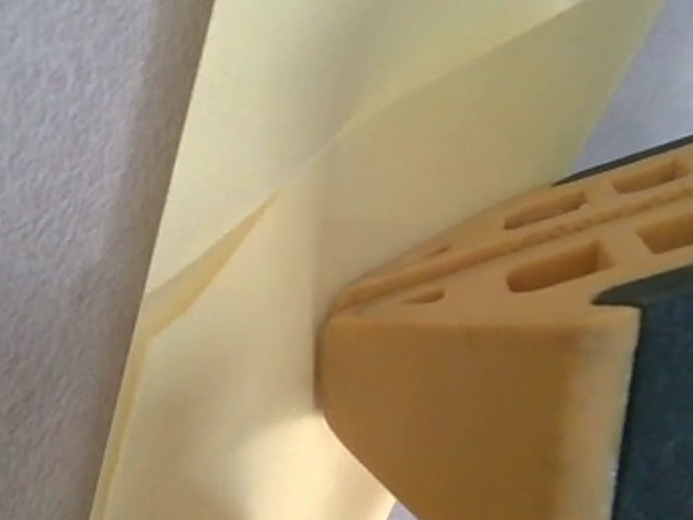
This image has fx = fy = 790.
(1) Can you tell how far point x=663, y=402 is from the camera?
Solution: approximately 6.6 centimeters
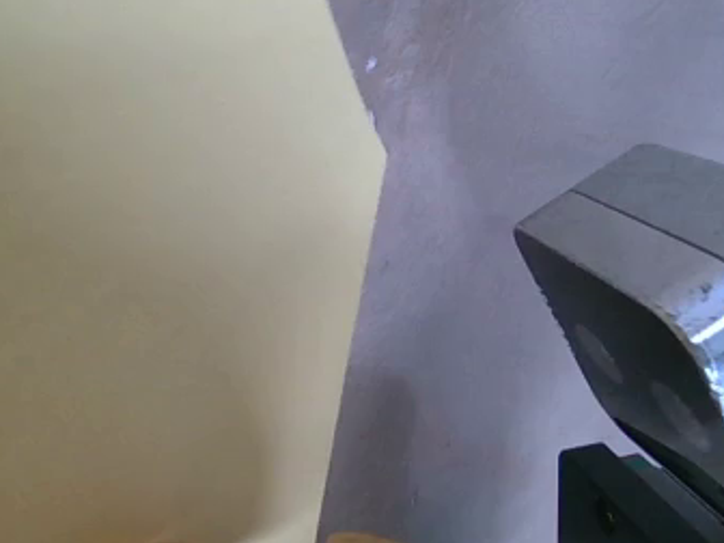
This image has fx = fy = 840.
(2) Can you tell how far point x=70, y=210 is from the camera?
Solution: approximately 7.3 centimeters
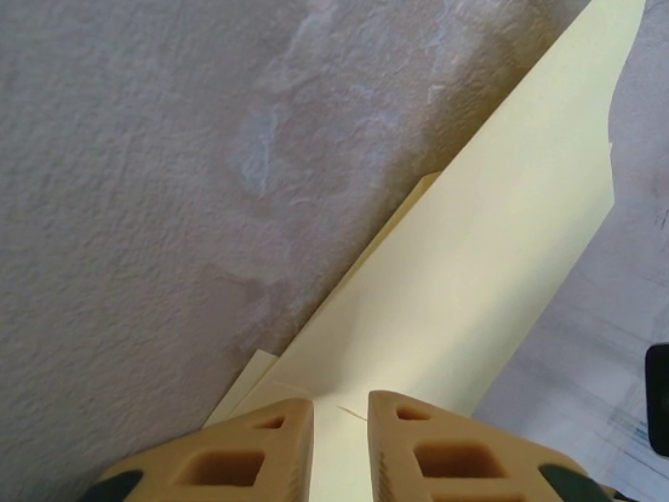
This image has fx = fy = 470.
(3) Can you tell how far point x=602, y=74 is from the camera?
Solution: approximately 12.4 centimeters
